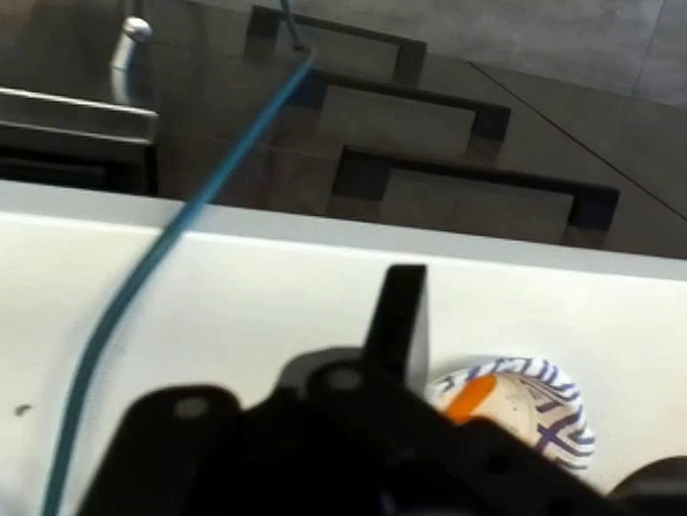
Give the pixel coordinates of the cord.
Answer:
(93,356)

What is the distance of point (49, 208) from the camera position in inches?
17.03

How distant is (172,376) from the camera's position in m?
0.48

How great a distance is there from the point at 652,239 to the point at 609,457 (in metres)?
0.17

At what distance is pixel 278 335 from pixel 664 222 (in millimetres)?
375

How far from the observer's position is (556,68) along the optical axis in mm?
1376

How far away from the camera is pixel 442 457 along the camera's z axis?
3.63 inches

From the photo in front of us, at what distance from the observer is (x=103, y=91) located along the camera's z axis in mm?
481

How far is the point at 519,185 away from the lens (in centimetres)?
60.9

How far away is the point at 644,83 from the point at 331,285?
3.717 ft

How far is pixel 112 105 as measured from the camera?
0.47 meters

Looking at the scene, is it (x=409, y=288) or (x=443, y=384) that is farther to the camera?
(x=443, y=384)

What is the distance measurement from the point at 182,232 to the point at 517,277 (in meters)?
0.19

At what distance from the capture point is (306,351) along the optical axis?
48.6 centimetres

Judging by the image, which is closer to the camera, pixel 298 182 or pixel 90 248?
pixel 90 248

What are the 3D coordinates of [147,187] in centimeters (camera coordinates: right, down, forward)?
(-10.4, -3.9, 48.9)

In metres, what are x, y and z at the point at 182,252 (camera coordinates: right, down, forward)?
(-0.077, -0.003, 0.445)

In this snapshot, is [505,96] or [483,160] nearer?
[483,160]
